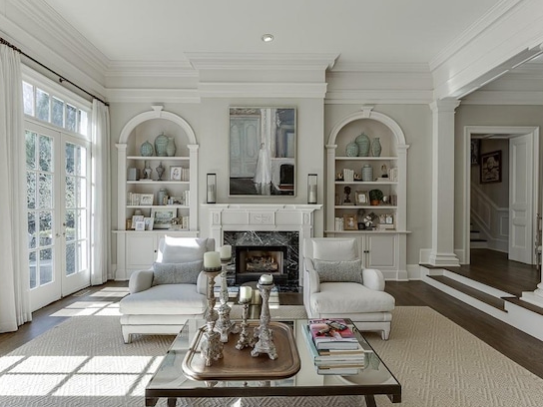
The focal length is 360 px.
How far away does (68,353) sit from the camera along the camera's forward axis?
2.95 metres

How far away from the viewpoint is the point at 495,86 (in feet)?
19.1

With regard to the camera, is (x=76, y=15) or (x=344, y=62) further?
(x=344, y=62)

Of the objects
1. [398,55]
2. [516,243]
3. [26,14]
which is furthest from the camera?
[516,243]

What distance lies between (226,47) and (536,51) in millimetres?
3711

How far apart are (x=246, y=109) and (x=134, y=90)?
1.88m

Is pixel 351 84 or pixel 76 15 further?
pixel 351 84

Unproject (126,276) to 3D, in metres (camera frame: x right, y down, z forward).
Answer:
(-2.36, 1.19, 5.71)

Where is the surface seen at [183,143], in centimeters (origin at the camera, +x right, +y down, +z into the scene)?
(-152, -103, 606)

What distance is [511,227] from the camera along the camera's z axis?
651cm

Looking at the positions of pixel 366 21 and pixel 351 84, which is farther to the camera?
pixel 351 84

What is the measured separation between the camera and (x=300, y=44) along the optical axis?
16.4 ft

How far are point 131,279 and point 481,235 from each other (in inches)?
310

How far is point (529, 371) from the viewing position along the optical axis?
9.08 ft

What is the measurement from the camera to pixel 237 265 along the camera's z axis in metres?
5.50

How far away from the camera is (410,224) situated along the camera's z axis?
5952 millimetres

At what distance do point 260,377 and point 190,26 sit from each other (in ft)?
13.8

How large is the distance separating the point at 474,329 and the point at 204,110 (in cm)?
453

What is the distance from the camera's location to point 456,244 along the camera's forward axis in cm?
597

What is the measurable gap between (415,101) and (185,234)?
435 centimetres

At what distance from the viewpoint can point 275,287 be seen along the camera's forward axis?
5.34m

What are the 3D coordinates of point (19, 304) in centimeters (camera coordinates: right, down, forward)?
(-258, 104, 358)

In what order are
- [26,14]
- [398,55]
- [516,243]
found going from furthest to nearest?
[516,243] > [398,55] > [26,14]
